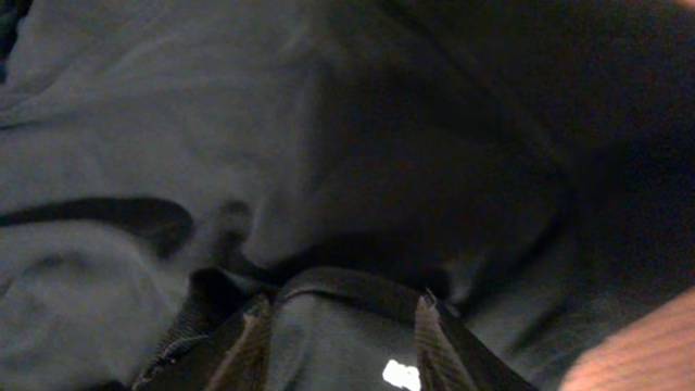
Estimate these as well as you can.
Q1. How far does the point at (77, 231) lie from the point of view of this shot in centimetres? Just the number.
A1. 19.3

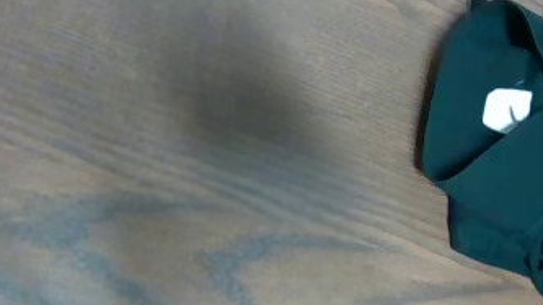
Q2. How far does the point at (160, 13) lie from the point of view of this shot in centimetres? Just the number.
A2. 35.4

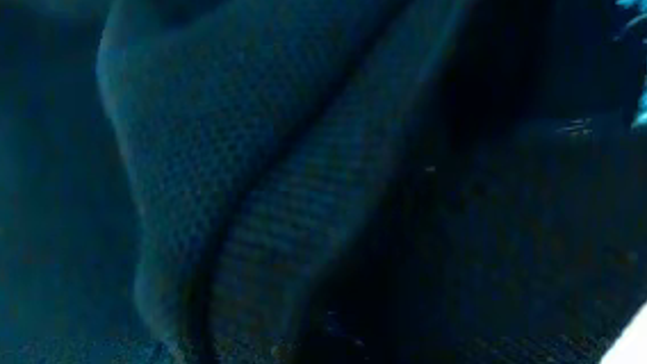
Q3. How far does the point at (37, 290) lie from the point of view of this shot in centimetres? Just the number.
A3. 23.6

